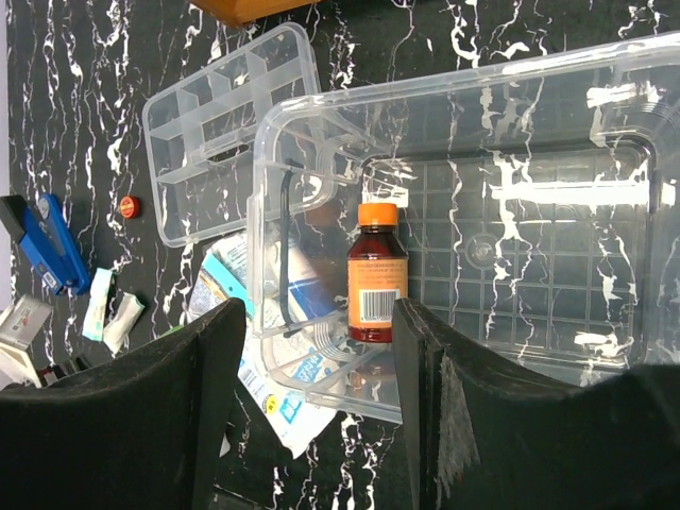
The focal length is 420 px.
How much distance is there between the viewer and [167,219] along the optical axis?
1.482ft

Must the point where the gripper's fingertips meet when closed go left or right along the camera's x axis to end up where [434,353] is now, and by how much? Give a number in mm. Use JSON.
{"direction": "right", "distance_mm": 29}

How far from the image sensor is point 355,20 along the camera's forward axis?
13.33 inches

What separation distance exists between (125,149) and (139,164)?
3.1 centimetres

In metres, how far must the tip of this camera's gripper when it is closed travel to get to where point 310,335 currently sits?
0.141

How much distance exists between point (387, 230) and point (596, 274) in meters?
0.137

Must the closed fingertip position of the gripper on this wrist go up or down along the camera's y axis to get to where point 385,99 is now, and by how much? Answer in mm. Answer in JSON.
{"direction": "up", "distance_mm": 94}

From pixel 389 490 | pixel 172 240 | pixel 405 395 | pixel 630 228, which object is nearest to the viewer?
pixel 405 395

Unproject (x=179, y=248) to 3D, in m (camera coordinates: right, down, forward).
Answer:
(-0.173, -0.012, 0.447)

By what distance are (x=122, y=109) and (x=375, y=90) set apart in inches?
15.81

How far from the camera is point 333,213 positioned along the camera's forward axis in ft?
1.164

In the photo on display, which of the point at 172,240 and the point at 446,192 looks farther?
the point at 172,240

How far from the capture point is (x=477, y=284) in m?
0.299

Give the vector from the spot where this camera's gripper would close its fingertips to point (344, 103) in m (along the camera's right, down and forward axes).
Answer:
(0.010, -0.096, 0.062)

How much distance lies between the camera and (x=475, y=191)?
0.298 metres

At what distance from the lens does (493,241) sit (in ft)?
0.960

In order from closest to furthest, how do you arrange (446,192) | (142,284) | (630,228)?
(630,228) < (446,192) < (142,284)

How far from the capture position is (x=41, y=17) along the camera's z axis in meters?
0.561

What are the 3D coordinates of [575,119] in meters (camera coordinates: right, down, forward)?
(0.132, -0.079, 0.233)

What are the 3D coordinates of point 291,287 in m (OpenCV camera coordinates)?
(-0.040, 0.023, 0.337)

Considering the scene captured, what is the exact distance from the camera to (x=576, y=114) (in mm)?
226

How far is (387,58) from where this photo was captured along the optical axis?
0.327 m

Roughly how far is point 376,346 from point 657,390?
0.270 m

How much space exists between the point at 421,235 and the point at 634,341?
0.152m

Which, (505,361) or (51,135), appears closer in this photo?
(505,361)

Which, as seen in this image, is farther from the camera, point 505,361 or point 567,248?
point 567,248

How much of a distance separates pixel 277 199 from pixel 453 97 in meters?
0.109
